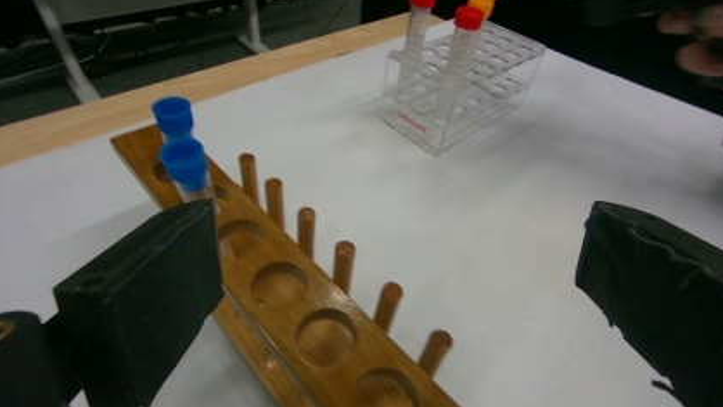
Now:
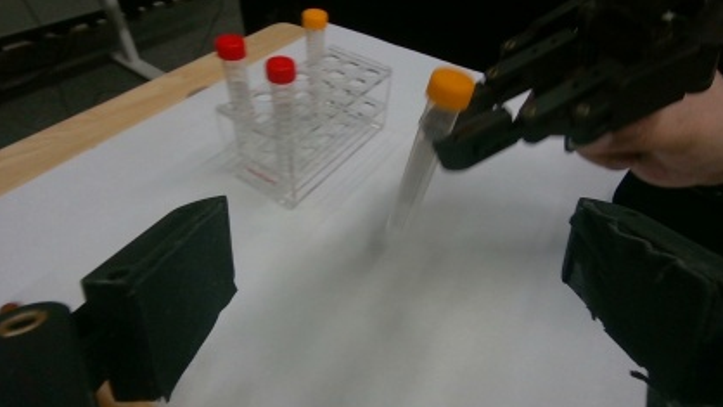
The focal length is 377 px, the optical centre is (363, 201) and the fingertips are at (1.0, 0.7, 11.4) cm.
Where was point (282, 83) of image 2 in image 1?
[469, 29]
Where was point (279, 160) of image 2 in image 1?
[437, 107]
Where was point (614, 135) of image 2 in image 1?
out of view
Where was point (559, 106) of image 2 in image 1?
out of view
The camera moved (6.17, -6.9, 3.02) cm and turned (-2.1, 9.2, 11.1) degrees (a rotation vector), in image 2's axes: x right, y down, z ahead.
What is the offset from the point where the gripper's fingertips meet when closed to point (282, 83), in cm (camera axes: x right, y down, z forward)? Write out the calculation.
Same point in image 1: (469, 29)
Lens distortion: small
Corrected for the turn = (469, 29) rotated by (2.1, -9.2, -11.1) degrees = (372, 5)
Parallax in x = 372 − 282 = 90 px
Pixels from centre = 372 − 363 = 9 px
Depth = (focal length × move right − pixels from centre × move ahead) ÷ parallax = (377 × 6.17 − 9 × 3.02) ÷ 90 = (2326.09 − 27.18) ÷ 90 = 2298.91 ÷ 90 = 25.5 cm
Right of the camera = (x − centre x) × depth ÷ focal length = (282 − 363) × 25.5 ÷ 377 = -5.5 cm
Down from the camera = (y − centre y) × depth ÷ focal length = (83 − 201) × 25.5 ÷ 377 = -8.0 cm
From the fingertips = (right, down, depth) − fingertips = (-5.5, -8.0, 25.5) − (1.0, 0.7, 11.4) = (-6.5, -8.7, 14.1) cm
Would closing now pinch that exact spot? no
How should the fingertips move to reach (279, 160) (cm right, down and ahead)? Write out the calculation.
Same point in image 1: (437, 107)
Lens distortion: small
Corrected for the turn = (437, 107) rotated by (2.1, -9.2, -11.1) degrees = (356, 87)
Parallax in x = 356 − 279 = 77 px
Pixels from centre = 356 − 363 = -7 px
Depth = (focal length × move right − pixels from centre × move ahead) ÷ parallax = (377 × 6.17 − (-7) × 3.02) ÷ 77 = (2326.09 − (-21.14)) ÷ 77 = 2347.23 ÷ 77 = 30.5 cm
Right of the camera = (x − centre x) × depth ÷ focal length = (279 − 363) × 30.5 ÷ 377 = -6.8 cm
Down from the camera = (y − centre y) × depth ÷ focal length = (160 − 201) × 30.5 ÷ 377 = -3.3 cm
From the fingertips = (right, down, depth) − fingertips = (-6.8, -3.3, 30.5) − (1.0, 0.7, 11.4) = (-7.8, -4.0, 19.1) cm
Would closing now pinch that exact spot? no
